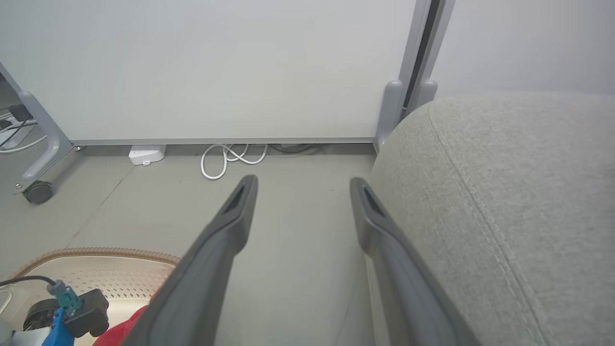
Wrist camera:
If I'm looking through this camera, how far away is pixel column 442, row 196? Approximately 7.5 inches
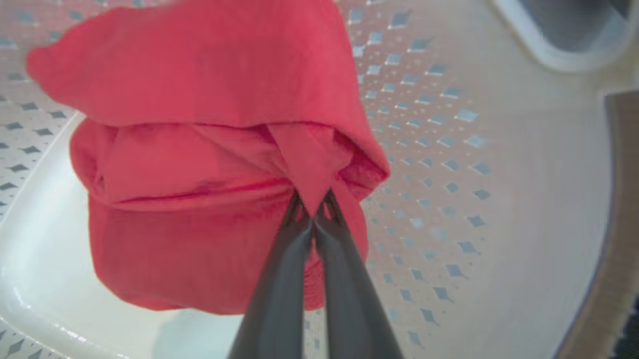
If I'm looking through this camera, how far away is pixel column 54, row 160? Approximately 5.5 inches
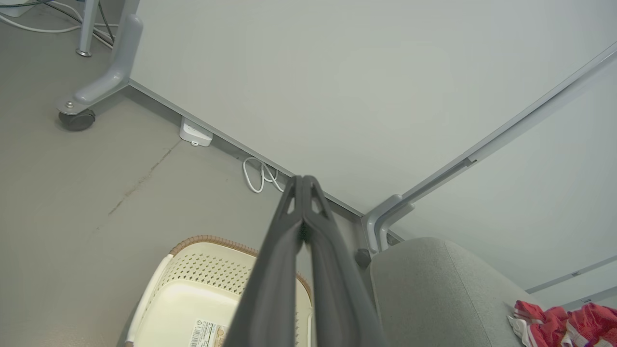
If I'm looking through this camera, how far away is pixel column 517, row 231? Approximately 38.6 inches
